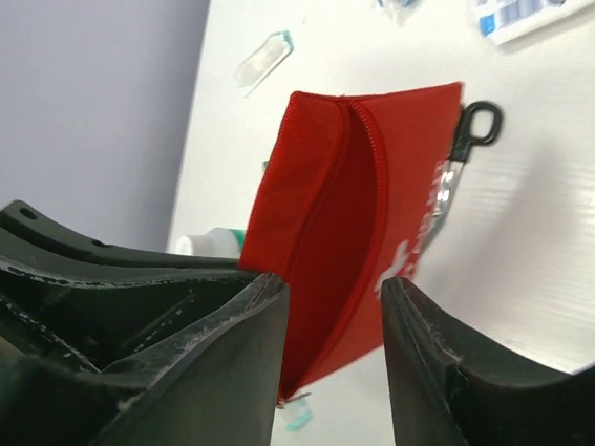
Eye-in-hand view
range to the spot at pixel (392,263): 21.6 centimetres.
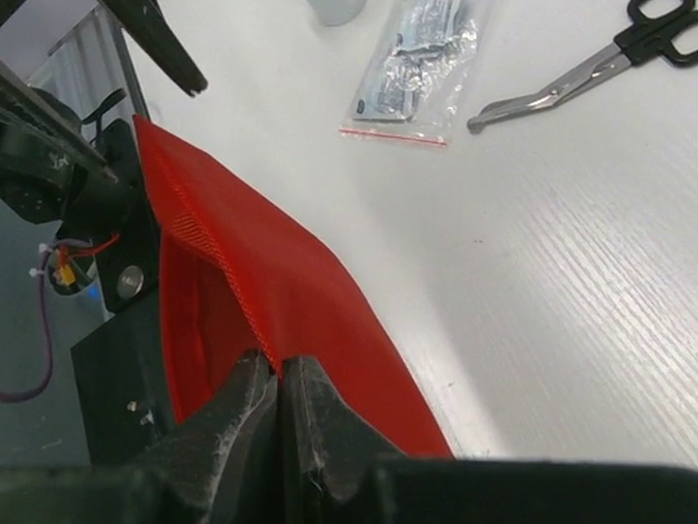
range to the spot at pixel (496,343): 35.9 centimetres.
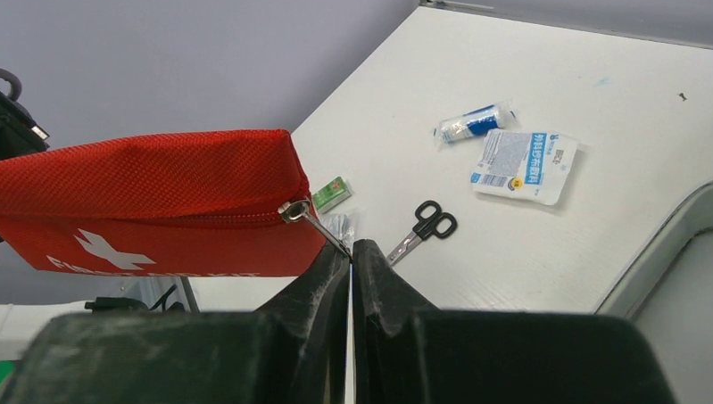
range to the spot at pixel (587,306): 35.4 centimetres.
